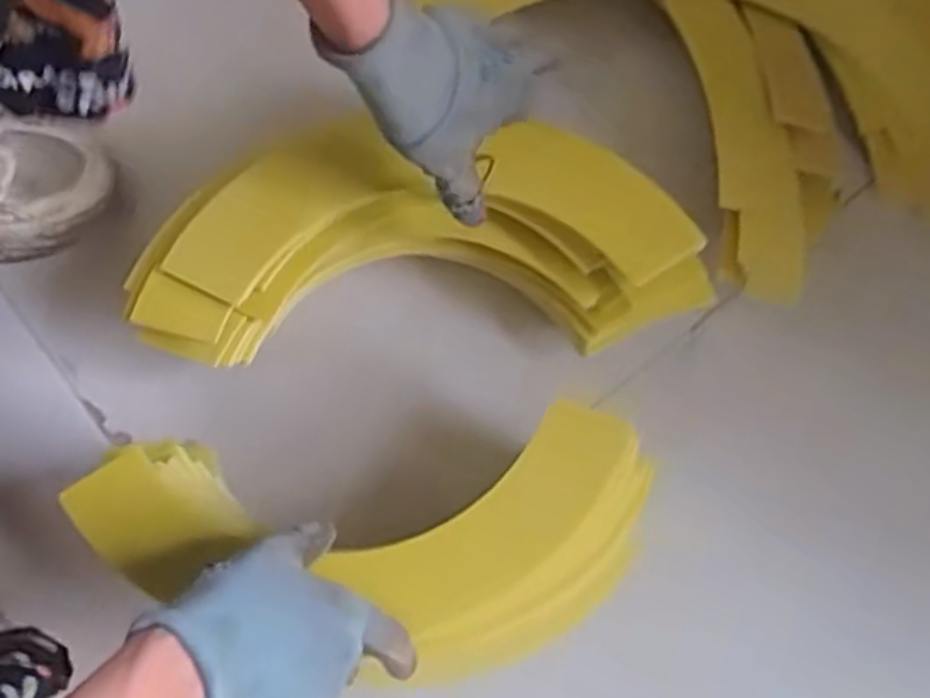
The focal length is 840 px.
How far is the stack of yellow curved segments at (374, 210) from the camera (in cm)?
55.4
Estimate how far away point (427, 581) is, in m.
0.492
